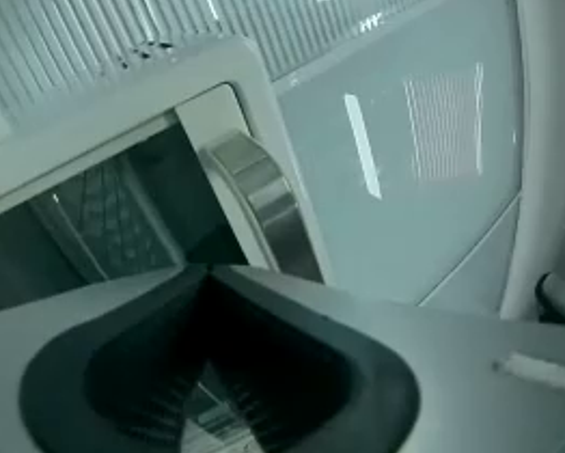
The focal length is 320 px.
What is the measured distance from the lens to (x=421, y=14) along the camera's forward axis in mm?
697

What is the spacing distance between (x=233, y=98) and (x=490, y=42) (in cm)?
115.5

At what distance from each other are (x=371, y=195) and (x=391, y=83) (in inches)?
11.44

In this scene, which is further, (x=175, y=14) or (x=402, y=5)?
(x=402, y=5)

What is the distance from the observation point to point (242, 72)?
5.53 inches

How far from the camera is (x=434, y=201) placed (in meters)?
1.067

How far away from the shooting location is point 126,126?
124mm

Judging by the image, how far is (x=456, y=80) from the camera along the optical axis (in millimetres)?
875

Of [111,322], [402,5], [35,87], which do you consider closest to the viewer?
[111,322]

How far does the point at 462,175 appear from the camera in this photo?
1103 mm

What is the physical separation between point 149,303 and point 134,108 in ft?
0.277

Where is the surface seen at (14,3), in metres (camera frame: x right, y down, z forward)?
(-0.403, -0.317, 0.300)

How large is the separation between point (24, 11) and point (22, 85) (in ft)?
0.401

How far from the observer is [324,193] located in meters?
0.785

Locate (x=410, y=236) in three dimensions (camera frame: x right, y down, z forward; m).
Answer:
(0.406, 0.042, 1.077)

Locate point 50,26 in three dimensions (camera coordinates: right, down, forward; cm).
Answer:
(-35.4, -29.2, 35.0)

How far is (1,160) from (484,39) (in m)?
1.216

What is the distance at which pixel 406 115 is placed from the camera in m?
0.817

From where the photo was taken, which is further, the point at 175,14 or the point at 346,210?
the point at 346,210

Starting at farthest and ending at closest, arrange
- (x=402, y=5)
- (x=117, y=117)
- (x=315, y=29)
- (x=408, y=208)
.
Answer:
(x=408, y=208) > (x=402, y=5) > (x=315, y=29) > (x=117, y=117)

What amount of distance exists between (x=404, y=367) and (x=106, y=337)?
6.3 cm

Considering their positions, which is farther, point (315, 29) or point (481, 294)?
point (481, 294)

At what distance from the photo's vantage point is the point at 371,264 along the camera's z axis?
1032 mm
